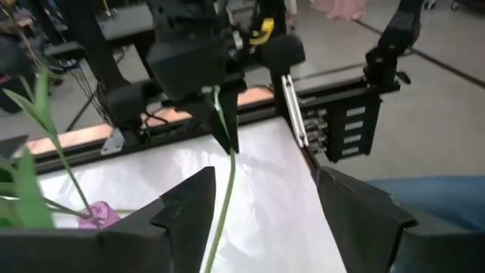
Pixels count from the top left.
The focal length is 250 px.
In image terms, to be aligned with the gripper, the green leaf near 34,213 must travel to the right.
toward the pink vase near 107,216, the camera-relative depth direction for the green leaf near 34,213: farther
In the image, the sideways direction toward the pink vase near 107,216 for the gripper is left.
